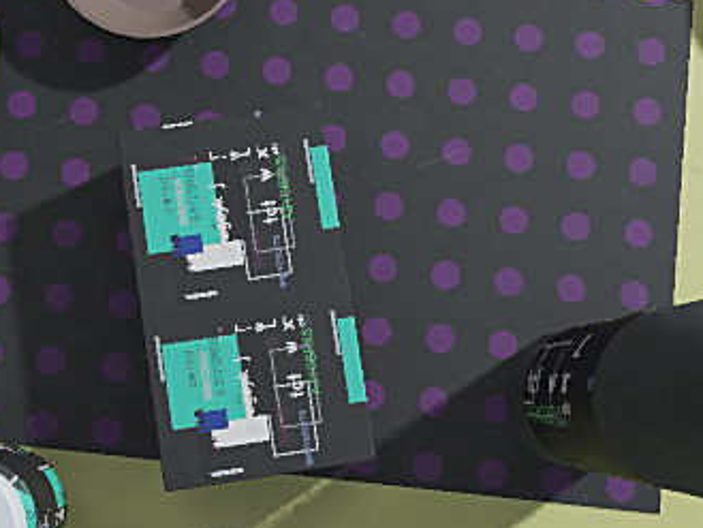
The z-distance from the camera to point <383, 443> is 560 mm.
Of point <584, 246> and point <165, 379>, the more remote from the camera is point <584, 246>.
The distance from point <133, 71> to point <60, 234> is 102 mm.
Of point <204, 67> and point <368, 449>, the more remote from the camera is point <204, 67>.
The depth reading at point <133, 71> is 575 mm.
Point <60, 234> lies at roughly 560 mm from the camera.
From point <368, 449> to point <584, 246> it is 181 mm.
